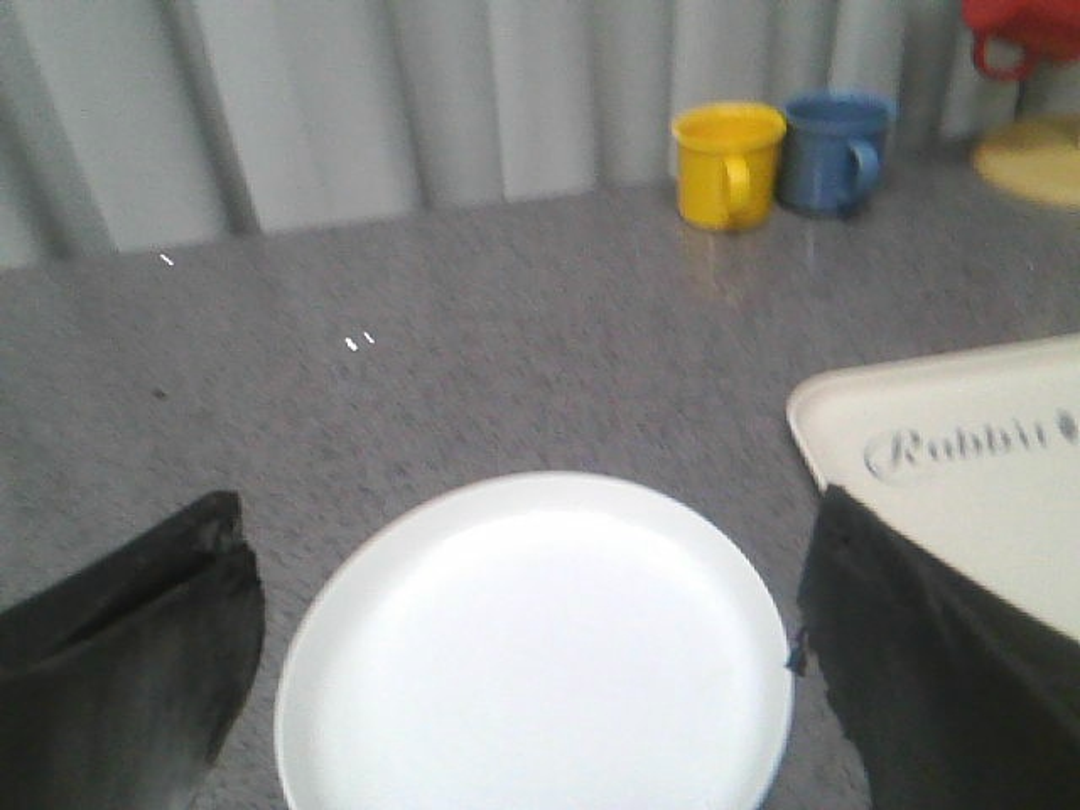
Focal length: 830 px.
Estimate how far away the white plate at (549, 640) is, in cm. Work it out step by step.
Real span ≈ 18.8 cm
Edge pixels: (292, 641), (785, 641)
Span in the image = 785 - 292 = 493 px
Depth = focal length * real span / span in the image = 830 * 18.8 / 493 = 31.7 cm
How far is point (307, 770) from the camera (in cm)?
29.4
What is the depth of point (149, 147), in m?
0.613
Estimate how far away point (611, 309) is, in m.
0.515
